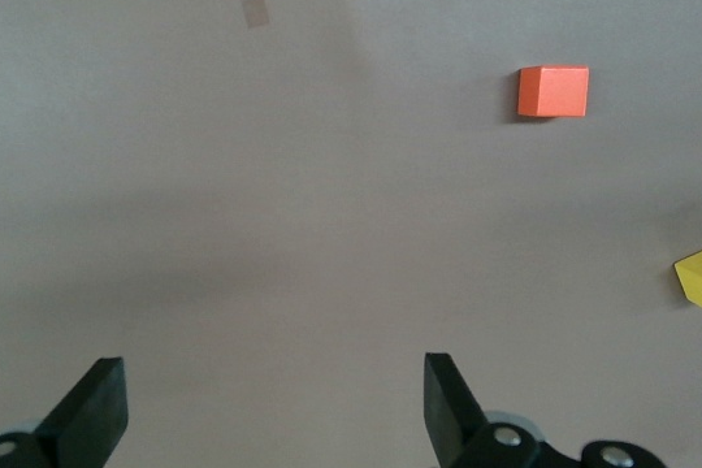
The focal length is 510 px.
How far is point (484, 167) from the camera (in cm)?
54.8
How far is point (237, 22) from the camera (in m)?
0.520
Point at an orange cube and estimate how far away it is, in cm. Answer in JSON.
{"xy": [553, 89], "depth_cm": 49.3}
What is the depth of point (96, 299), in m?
0.567
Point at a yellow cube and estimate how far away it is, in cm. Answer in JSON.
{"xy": [700, 271], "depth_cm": 54.5}
